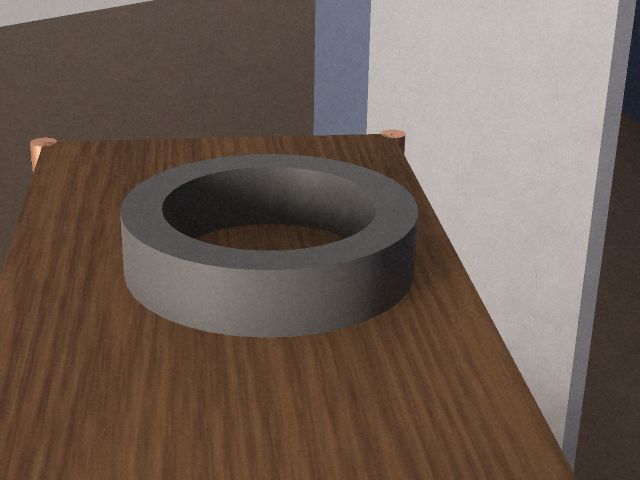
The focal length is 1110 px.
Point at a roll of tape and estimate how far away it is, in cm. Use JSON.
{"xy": [269, 279], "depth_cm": 34.8}
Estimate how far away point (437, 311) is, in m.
0.374
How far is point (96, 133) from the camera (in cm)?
395.4
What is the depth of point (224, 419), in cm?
31.4
